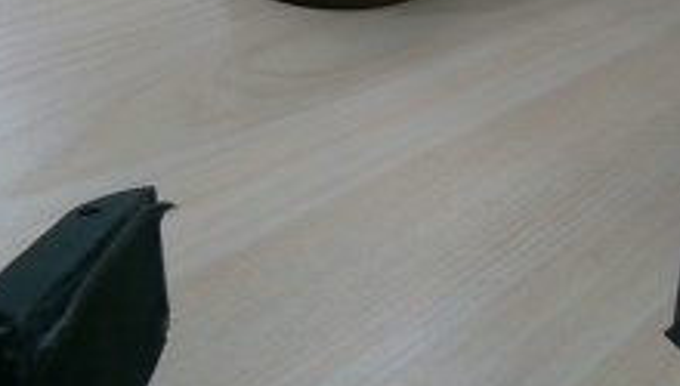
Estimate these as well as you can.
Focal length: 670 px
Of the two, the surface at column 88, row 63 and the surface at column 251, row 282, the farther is the surface at column 88, row 63.
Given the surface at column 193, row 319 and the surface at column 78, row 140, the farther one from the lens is the surface at column 78, row 140.
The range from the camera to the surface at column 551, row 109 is 23.2 centimeters.
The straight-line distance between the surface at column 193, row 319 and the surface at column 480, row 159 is 10.2 centimeters.
